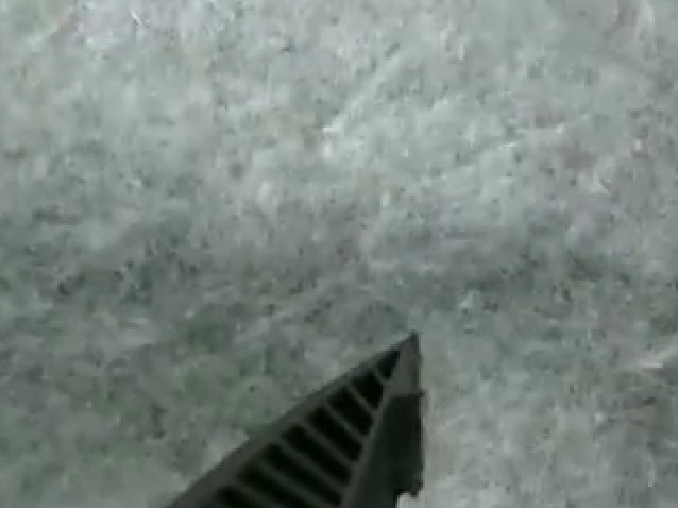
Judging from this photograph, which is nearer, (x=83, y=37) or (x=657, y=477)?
(x=657, y=477)

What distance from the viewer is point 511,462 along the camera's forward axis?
6.45 inches

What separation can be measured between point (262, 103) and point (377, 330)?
4.7cm

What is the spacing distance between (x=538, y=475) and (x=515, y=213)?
0.152 feet

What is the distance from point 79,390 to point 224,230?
3.6 centimetres

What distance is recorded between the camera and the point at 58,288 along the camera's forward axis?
17.7cm

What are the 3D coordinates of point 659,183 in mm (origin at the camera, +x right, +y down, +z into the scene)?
(59, -13, 170)

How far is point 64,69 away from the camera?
185mm

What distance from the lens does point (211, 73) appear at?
18.2 cm

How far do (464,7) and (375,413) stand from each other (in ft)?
0.301

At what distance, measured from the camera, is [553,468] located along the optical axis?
16.3 centimetres

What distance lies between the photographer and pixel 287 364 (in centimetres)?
17.0

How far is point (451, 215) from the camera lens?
17.3 cm

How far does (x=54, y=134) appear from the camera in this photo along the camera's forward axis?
0.598 ft

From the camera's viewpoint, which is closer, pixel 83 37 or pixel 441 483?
pixel 441 483

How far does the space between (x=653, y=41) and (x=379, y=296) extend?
0.233 feet

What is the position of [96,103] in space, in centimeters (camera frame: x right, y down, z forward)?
(-4.4, -2.8, 18.3)

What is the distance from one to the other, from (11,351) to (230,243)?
41 mm

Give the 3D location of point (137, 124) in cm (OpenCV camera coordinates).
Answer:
(-3.7, -2.4, 18.1)

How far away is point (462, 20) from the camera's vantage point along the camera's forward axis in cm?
18.0
